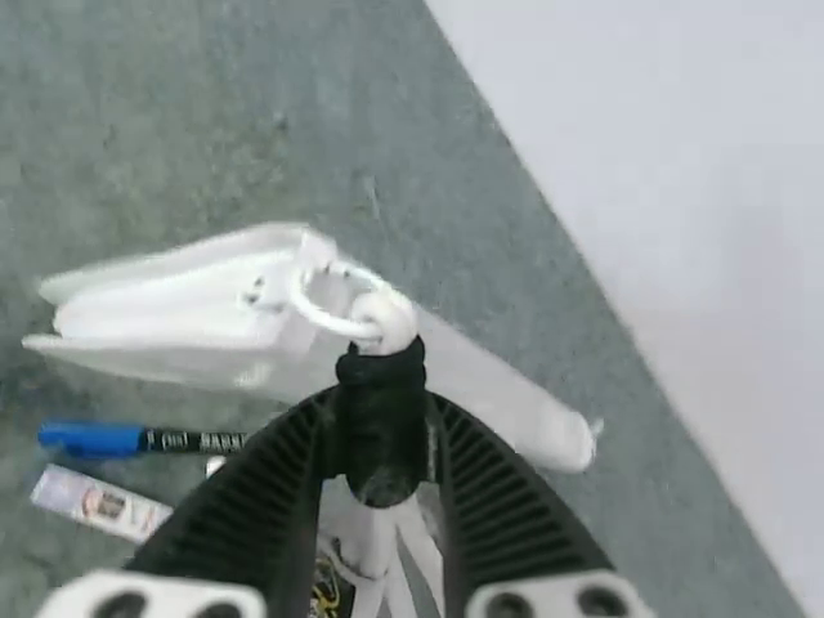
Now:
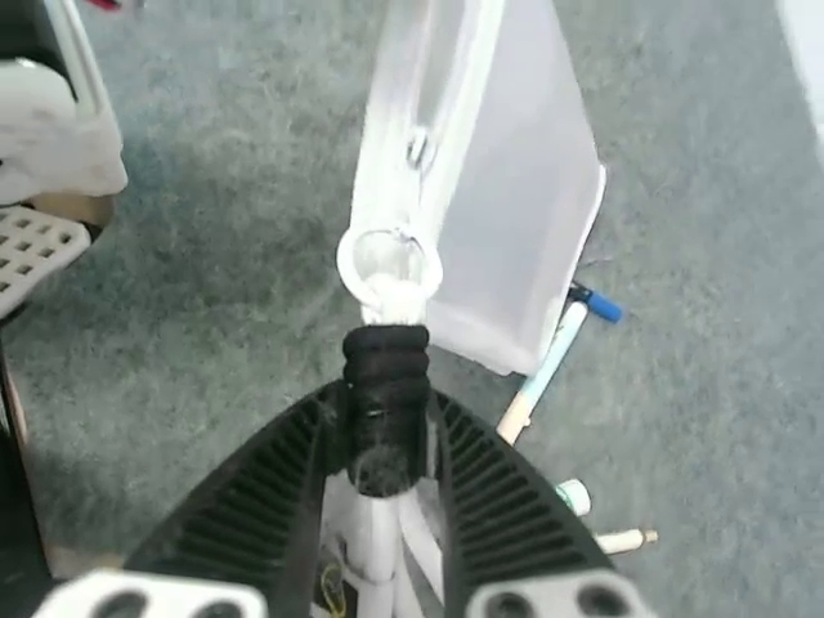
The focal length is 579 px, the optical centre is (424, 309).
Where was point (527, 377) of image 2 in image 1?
hidden
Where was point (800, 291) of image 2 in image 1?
[525, 338]
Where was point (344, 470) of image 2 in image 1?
moved
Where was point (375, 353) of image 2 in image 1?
moved
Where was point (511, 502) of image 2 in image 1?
on the gripper
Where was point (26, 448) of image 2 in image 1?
out of view
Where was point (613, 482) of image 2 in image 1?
out of view
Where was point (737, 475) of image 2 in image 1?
hidden
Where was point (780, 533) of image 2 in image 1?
hidden
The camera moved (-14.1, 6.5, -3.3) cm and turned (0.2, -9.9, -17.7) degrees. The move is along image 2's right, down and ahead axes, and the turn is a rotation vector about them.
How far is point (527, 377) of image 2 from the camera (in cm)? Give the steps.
In image 1: hidden, so can't triangulate
Depth ≈ 33.3 cm
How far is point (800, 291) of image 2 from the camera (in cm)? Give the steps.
In image 1: (525, 338)
Lens distortion: small
Corrected for the turn = (525, 338) rotated by (-0.2, 9.9, 17.7) degrees = (616, 388)
Shift in x = 616 − 800 = -184 px
Pixels from centre = 616 − 424 = 192 px
Depth = (focal length × move right − pixels from centre × move ahead) ÷ shift = (579 × (-14.1) − 192 × (-3.3)) ÷ (-184) = (-8163.9 − (-633.6)) ÷ (-184) = -7530.3 ÷ (-184) = 40.9 cm
